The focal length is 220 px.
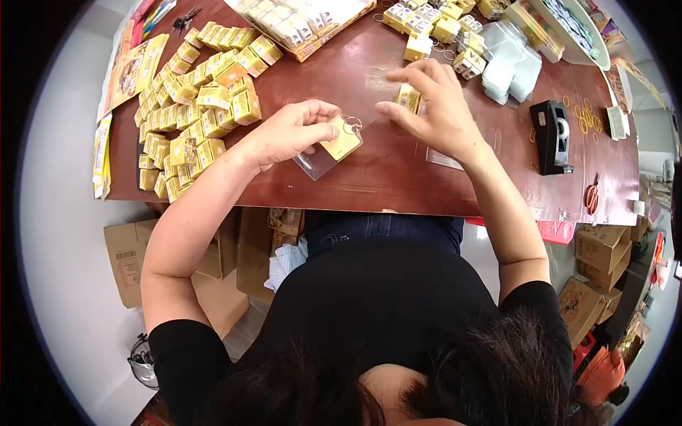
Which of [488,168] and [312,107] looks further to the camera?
[312,107]

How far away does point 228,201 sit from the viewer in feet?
0.798

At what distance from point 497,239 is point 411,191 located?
16.4cm

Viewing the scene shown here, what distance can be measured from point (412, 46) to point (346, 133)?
201 millimetres

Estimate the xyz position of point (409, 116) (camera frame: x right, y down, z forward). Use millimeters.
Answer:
(62, -109, 228)

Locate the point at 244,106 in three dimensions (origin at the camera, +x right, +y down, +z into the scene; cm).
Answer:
(-18.8, -18.0, 30.4)

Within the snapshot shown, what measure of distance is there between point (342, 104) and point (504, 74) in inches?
12.12

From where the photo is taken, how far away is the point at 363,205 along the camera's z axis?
0.365 meters

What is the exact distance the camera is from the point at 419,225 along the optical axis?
0.388 metres

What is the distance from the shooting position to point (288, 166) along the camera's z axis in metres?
0.370

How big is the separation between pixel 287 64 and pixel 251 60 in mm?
72

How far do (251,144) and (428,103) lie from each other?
0.200 m

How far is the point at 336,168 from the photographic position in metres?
0.362

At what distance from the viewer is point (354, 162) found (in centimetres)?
35.7

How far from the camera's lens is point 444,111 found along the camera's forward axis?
20.7cm

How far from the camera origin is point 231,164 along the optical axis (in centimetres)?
20.8

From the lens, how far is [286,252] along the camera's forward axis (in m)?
0.544

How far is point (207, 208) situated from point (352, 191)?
0.228m

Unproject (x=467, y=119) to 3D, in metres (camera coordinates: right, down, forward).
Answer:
(0.129, -0.107, 0.213)
